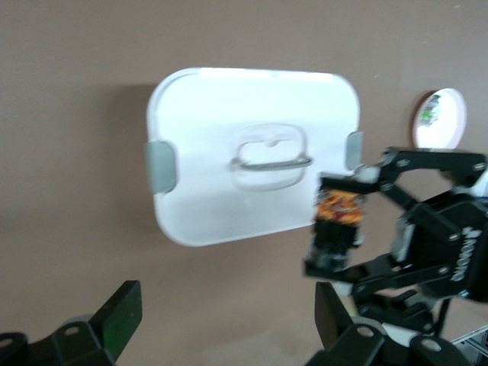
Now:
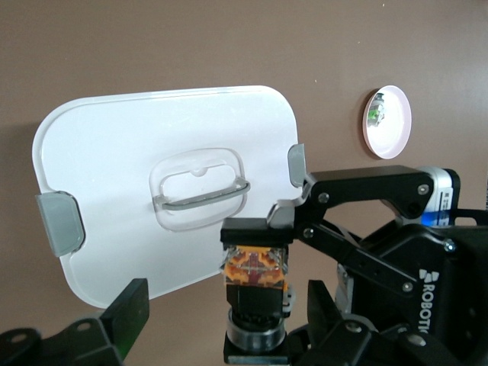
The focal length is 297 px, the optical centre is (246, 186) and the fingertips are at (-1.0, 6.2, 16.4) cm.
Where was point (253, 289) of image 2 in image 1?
[334, 225]
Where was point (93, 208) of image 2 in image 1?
[186, 159]
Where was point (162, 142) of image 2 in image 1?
[246, 113]
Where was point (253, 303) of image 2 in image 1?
[332, 235]
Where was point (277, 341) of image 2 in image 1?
[343, 267]
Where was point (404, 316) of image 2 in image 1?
[446, 260]
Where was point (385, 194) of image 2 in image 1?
[449, 166]
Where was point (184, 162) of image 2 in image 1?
[261, 133]
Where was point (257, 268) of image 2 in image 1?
[341, 209]
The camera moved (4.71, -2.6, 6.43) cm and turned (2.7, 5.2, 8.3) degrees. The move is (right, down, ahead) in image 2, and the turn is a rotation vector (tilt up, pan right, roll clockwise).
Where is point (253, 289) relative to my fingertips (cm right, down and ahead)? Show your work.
In image 1: (334, 225)
Lens distortion: small
Without the rotation = (334, 225) rotated by (-2.7, -5.2, -8.3) degrees = (311, 227)
Shift in y = 227 − 289 = -62 px
Pixels from centre = 227 − 186 = 41 px
Depth = (focal length × move down − pixels from centre × move ahead) ÷ shift = (297 × (-2.6) − 41 × 6.43) ÷ (-62) = (-772.2 − 263.63) ÷ (-62) = -1035.83 ÷ (-62) = 16.7 cm
Right of the camera = (x − centre x) × depth ÷ focal length = (253 − 246) × 16.7 ÷ 297 = 0.4 cm
Down from the camera = (y − centre y) × depth ÷ focal length = (289 − 186) × 16.7 ÷ 297 = 5.8 cm
From the fingertips = (right, down, depth) − fingertips = (0.4, 5.8, 16.7) − (-1.0, 6.2, 16.4) = (1.4, -0.4, 0.3) cm
Would closing now pinch that exact spot? yes
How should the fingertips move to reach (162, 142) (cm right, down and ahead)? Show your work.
In image 1: (246, 113)
Lens distortion: small
Without the rotation = (246, 113) rotated by (-2.7, -5.2, -8.3) degrees = (210, 130)
Shift in x = 210 − 162 = 48 px
Pixels from centre = 210 − 246 = -36 px
Depth = (focal length × move right − pixels from centre × move ahead) ÷ shift = (297 × 4.71 − (-36) × 6.43) ÷ 48 = (1398.87 − (-231.48)) ÷ 48 = 1630.35 ÷ 48 = 34.0 cm
Right of the camera = (x − centre x) × depth ÷ focal length = (162 − 246) × 34.0 ÷ 297 = -9.6 cm
Down from the camera = (y − centre y) × depth ÷ focal length = (142 − 186) × 34.0 ÷ 297 = -5.0 cm
From the fingertips = (right, down, depth) − fingertips = (-9.6, -5.0, 34.0) − (-1.0, 6.2, 16.4) = (-8.6, -11.2, 17.6) cm
Would closing now pinch that exact spot? no
